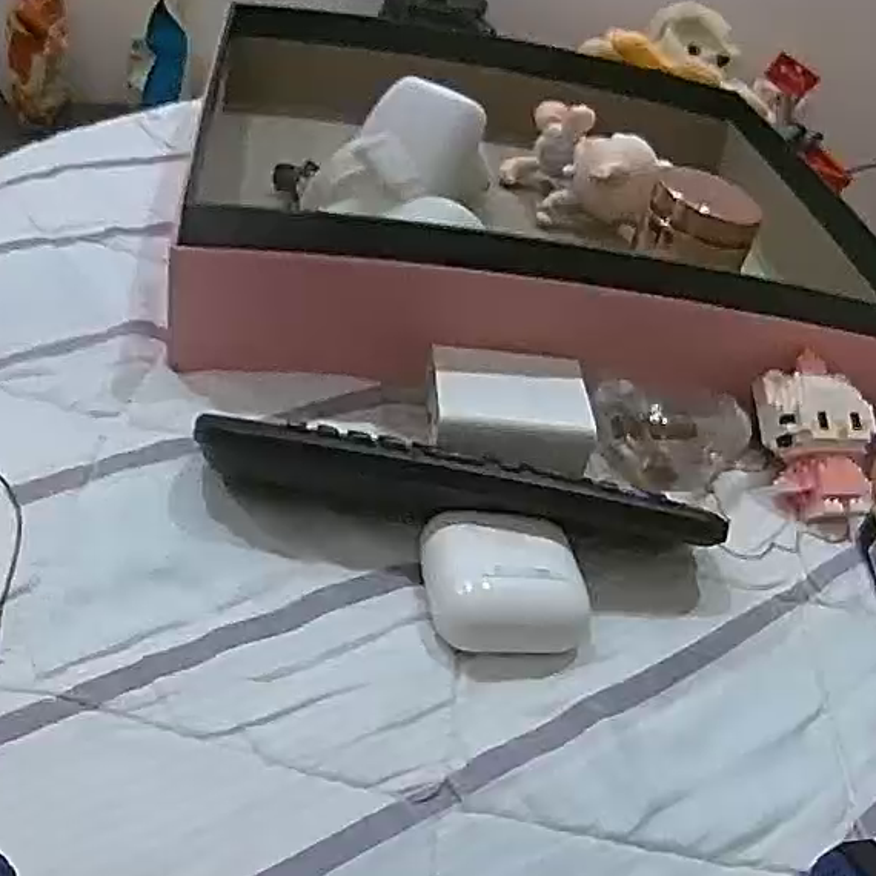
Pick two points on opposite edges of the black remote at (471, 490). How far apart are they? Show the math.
True size: about 14.6 cm
Edges: (195, 433), (720, 542)
Size in the image = sqrt((720 - 195)^2 + (542 - 433)^2) = 536 px
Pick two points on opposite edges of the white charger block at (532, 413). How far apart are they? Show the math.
True size: about 5.0 cm
Edges: (429, 402), (594, 421)
Size in the image = sqrt((594 - 429)^2 + (421 - 402)^2) = 166 px
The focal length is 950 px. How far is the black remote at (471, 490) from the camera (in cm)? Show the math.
Distance = focal length * true size / size in the image = 950 * 14.6 / 536 = 25.9 cm
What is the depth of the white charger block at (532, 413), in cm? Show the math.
Distance = focal length * true size / size in the image = 950 * 5.0 / 166 = 28.6 cm
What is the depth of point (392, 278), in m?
0.277
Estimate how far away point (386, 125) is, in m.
0.352
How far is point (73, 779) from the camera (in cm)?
19.1
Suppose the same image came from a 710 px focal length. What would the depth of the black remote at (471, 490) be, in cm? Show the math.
Distance = focal length * true size / size in the image = 710 * 14.6 / 536 = 19.3 cm
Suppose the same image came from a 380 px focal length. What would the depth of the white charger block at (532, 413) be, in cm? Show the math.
Distance = focal length * true size / size in the image = 380 * 5.0 / 166 = 11.4 cm
